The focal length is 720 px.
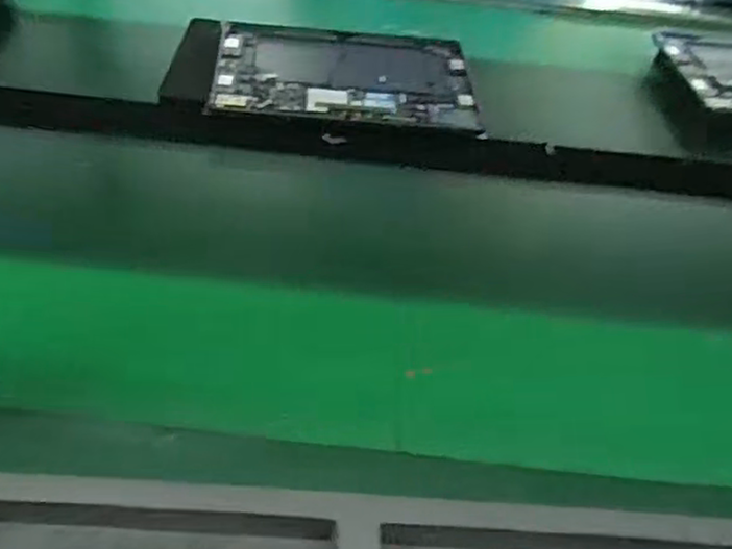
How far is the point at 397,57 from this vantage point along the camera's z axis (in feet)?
2.400

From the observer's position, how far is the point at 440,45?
0.744m

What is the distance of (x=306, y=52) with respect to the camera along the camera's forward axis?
72.0cm

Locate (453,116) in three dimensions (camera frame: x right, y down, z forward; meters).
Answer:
(0.077, -0.147, 0.672)

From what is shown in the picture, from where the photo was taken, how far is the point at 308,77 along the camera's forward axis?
68.7cm

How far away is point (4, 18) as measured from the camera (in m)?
0.730

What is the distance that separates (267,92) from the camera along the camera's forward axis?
0.661 metres

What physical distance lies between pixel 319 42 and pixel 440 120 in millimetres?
168

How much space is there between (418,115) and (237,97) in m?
0.167

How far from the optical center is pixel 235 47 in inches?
27.70

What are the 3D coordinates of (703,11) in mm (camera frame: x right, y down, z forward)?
(410, -325, 929)

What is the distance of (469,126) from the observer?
0.665m

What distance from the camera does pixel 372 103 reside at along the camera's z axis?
67.2cm

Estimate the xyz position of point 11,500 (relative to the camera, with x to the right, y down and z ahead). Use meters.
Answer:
(-0.172, 0.110, 0.334)
